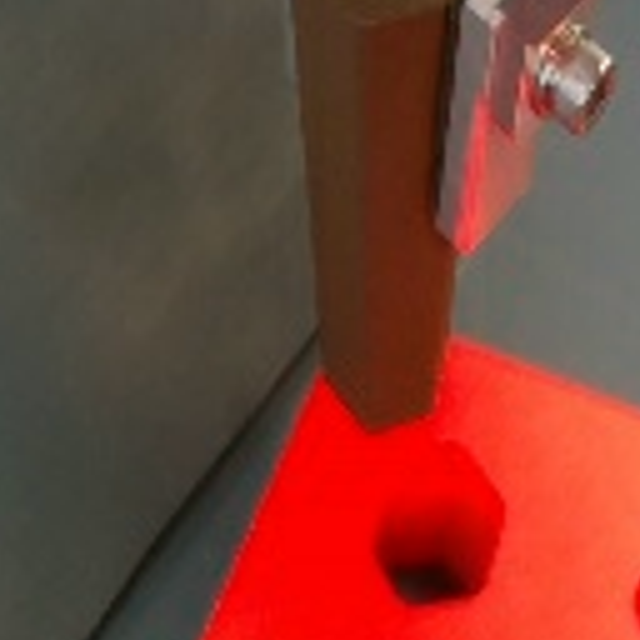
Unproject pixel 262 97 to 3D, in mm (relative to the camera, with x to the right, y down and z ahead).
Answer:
(-20, -59, 274)

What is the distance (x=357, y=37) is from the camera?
4.44 inches

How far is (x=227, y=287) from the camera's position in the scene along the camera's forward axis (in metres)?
0.264

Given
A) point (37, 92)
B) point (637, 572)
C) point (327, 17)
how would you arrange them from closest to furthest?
point (327, 17) < point (637, 572) < point (37, 92)

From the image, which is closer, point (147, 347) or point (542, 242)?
point (147, 347)

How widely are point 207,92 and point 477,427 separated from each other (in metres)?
0.124

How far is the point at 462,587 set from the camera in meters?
0.225

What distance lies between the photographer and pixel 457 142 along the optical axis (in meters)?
0.124

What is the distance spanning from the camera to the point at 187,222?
0.257 metres

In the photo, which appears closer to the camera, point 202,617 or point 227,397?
point 202,617

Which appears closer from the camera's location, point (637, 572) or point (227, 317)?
point (637, 572)

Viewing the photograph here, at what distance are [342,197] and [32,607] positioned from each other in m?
0.143

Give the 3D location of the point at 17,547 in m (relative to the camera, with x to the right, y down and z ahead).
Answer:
(-0.085, 0.048, 0.224)

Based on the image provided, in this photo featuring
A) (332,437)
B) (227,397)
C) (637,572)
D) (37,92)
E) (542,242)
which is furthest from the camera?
(542,242)

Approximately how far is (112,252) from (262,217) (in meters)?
0.054

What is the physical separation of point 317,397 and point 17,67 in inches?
4.47

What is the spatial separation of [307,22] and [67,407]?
0.463ft

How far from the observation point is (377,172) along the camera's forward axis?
0.131m

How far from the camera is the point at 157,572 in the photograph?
24.7cm

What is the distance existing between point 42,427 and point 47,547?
2.6 cm

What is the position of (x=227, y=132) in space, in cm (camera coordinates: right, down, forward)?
(-3.1, -4.8, 26.6)

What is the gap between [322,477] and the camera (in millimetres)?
204

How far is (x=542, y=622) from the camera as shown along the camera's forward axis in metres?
0.181
